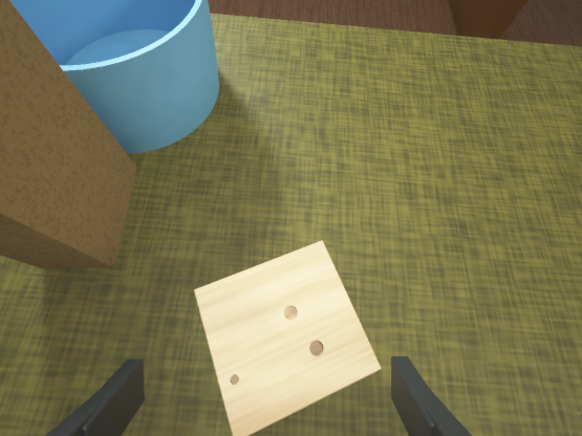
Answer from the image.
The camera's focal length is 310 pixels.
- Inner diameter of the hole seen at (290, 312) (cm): 0.7 centimeters
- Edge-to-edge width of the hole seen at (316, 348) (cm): 0.7 centimeters
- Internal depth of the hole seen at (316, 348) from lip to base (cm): 0.6 centimeters
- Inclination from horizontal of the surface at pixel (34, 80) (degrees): 90 deg
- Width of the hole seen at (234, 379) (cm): 0.4 centimeters
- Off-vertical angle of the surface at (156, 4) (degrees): 3 deg
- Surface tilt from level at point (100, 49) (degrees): 0 deg
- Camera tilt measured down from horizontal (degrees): 69 deg
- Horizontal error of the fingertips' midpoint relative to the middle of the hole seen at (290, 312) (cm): 3.0 centimeters
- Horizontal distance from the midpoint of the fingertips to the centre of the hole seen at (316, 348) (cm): 2.7 centimeters
